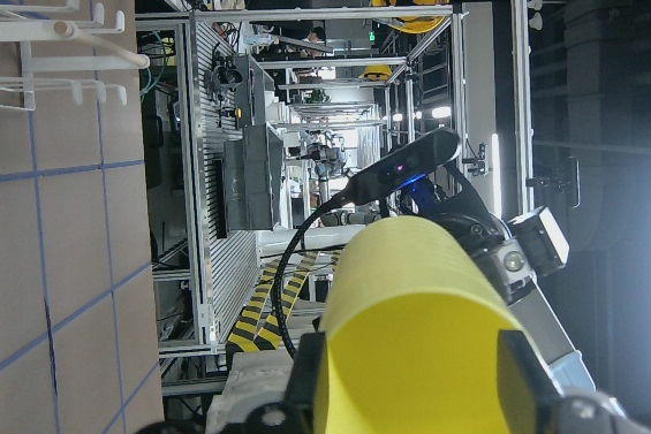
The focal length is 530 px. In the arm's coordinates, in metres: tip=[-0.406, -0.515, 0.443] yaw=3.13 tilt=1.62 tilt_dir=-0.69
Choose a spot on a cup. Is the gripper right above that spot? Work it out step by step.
Cup: pixel (415, 337)
Spot straight below the gripper: left of the image
Gap right in the image ≈ -0.016 m (measured parallel to the ground, though from here the point appears right of the landing spot)
Gap up in the image ≈ 0.018 m
Image right, in the arm's axes = (cos(yaw), sin(yaw)) = (cos(3.13), sin(3.13)) = (-1.000, 0.012)
Image up, in the arm's axes = (-sin(yaw), cos(yaw)) = (-0.012, -1.000)
Move = gap right × image right + gap up × image up = -0.016 × (-1.000, 0.012) + 0.018 × (-0.012, -1.000) = (0.016, -0.018) m
New position = tip + move = (-0.406, -0.515) + (0.016, -0.018) = (-0.390, -0.533) m
Distance to move = √(0.016² + (-0.018)²) = 0.024 m
Lined up (within 0.02 m)? 0.024 ≥ 0.02, so no
